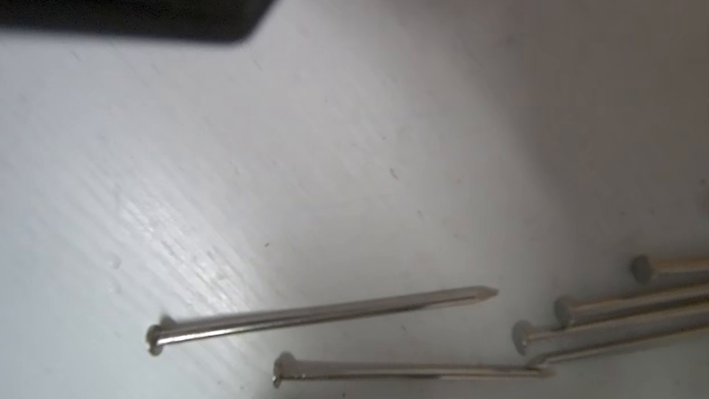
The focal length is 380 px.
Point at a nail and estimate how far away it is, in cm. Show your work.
Position in the image: (168, 331)
Edge pixels: (145, 338), (455, 288)
Size in the image = √((455 − 145)² + (338 − 288)²) = 314 px
Actual size ≈ 7.9 cm
Depth = focal length × actual size / size in the image = 380 × 7.9 / 314 = 9.6 cm
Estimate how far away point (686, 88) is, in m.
0.09
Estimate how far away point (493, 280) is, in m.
0.10
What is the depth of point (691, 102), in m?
0.09
